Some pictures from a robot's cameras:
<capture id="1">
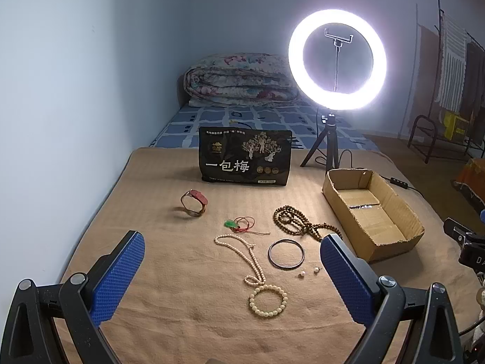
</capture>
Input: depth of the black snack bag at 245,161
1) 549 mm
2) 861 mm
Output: 1
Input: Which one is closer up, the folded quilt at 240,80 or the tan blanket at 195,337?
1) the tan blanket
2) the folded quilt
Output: 1
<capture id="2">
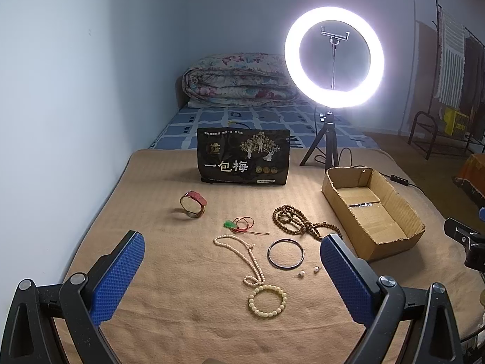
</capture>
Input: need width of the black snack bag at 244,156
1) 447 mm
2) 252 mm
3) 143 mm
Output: 3
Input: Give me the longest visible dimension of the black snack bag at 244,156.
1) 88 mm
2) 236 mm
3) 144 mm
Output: 2
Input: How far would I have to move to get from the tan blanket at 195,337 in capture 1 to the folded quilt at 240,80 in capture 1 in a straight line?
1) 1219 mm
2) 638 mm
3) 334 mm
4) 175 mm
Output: 1
